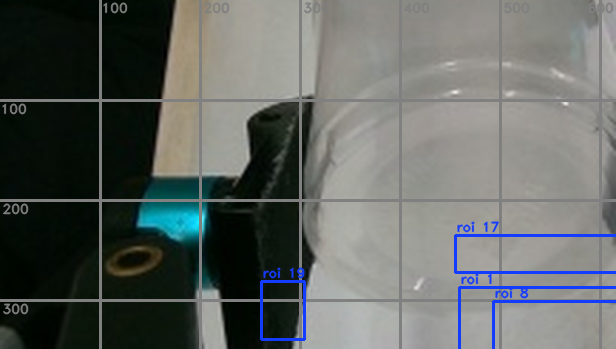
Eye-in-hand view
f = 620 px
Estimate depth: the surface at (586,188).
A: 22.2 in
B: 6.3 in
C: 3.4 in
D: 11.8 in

C

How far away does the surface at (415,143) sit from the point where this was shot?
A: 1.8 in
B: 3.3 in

B

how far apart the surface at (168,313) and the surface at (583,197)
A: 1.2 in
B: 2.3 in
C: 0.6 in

B

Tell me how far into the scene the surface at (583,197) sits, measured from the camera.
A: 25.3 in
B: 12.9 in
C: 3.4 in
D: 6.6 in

C

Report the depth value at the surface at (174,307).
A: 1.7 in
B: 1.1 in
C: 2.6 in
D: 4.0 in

C

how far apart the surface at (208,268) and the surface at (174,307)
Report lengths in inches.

0.7 in

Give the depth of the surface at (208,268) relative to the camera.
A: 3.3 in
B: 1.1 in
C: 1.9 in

A

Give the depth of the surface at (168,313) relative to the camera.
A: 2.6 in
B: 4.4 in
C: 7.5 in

A

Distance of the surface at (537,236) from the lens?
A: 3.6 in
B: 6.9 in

A

